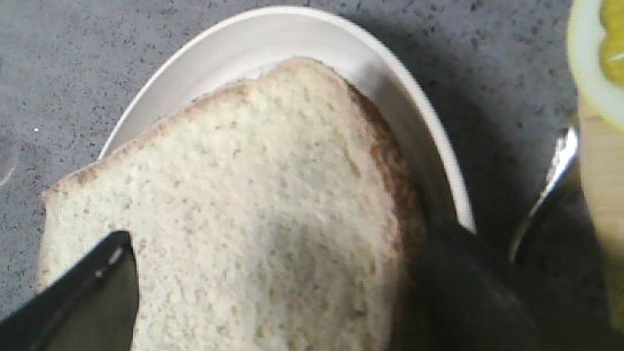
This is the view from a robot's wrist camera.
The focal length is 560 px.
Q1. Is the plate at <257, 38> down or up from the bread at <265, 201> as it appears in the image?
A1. Up.

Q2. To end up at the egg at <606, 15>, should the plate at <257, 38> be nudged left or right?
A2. Right.

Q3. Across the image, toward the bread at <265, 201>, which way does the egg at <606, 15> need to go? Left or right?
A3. Left.

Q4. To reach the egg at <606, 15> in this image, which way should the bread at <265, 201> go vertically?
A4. Up.

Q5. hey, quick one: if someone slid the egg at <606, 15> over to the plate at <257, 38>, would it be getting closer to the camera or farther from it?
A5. Farther.

